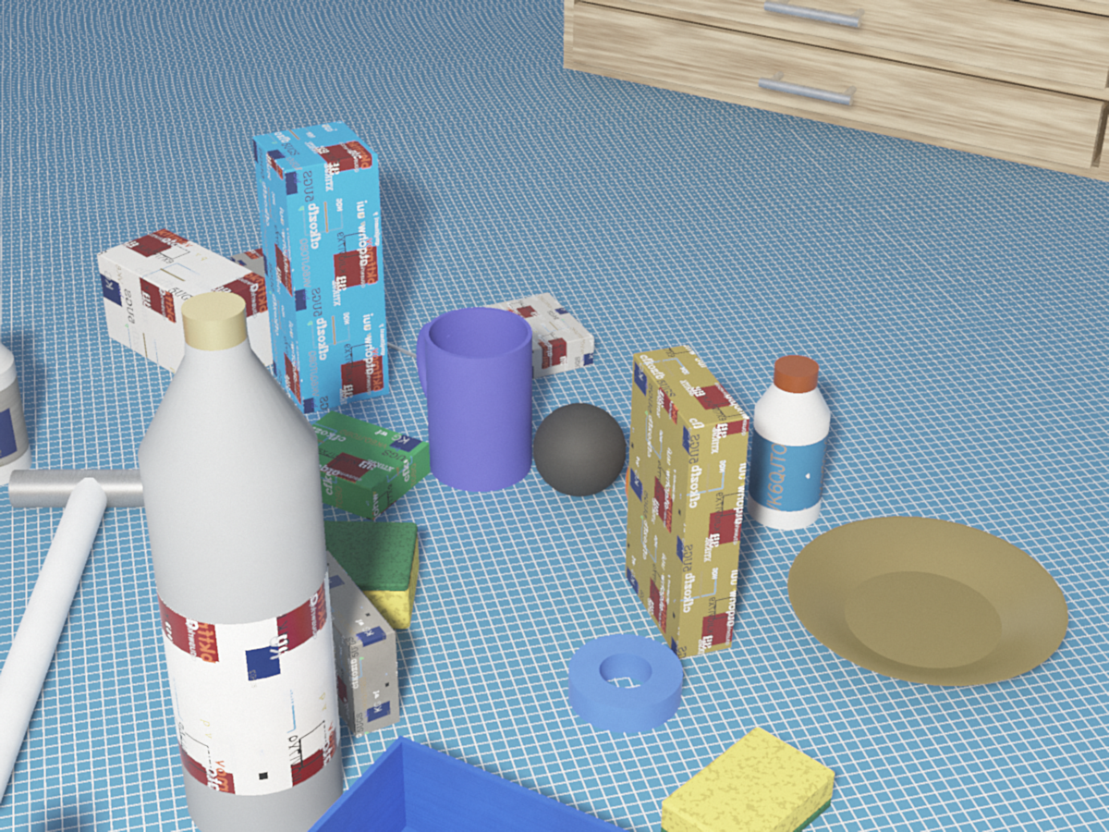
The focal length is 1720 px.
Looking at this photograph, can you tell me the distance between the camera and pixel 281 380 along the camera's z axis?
1360mm

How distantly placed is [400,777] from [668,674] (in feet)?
0.626

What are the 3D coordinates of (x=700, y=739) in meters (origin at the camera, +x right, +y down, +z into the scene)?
(0.086, 0.191, 1.016)

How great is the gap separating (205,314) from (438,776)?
28.2cm

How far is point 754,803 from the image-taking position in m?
0.934

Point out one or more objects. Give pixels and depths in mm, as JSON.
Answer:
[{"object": "bottle", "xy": [242, 583], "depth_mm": 845}, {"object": "hammer", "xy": [54, 582], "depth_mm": 1099}]

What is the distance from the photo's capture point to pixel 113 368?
138.1 centimetres

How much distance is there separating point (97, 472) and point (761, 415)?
463 millimetres

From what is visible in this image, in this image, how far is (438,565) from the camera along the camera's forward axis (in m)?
1.160

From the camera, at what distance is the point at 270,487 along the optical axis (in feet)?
2.705

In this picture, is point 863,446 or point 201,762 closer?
point 201,762

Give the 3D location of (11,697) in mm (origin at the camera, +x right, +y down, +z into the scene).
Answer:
(-317, 164, 1005)

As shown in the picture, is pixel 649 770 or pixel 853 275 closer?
pixel 649 770

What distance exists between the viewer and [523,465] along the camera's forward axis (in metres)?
1.244

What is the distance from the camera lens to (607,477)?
1203 mm

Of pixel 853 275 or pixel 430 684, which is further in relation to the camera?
pixel 853 275

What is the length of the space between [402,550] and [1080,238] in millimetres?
803

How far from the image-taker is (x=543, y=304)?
1.422 metres
